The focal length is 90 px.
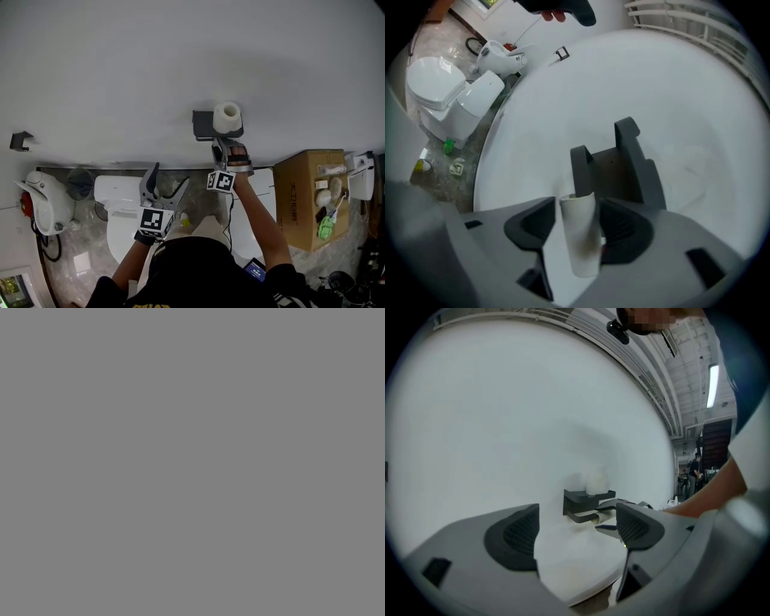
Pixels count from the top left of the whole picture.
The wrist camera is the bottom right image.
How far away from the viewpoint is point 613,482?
41.7 cm

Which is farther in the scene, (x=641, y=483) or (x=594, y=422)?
(x=641, y=483)

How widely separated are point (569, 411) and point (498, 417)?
10.09 inches

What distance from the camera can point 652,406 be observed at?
1.198m

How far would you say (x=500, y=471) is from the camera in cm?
20.6

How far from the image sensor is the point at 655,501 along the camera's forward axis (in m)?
0.761

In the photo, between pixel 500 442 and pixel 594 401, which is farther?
pixel 594 401

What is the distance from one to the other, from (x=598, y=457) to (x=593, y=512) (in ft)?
0.774

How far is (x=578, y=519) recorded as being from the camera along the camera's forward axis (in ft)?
0.750

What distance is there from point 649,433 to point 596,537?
1060 millimetres

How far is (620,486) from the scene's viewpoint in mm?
441

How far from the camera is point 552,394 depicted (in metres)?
0.306

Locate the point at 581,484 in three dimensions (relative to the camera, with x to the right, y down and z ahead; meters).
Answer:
(0.012, 0.086, 0.328)

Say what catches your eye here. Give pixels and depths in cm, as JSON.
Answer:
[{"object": "pale roll", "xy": [592, 480], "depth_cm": 28.3}, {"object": "holder", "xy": [586, 499], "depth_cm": 23.1}]

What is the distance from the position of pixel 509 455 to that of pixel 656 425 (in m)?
1.713

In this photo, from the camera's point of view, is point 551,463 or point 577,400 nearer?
point 551,463

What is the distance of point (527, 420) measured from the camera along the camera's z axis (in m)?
0.254

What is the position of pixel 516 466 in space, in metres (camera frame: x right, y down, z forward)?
(-0.174, 0.015, 0.230)
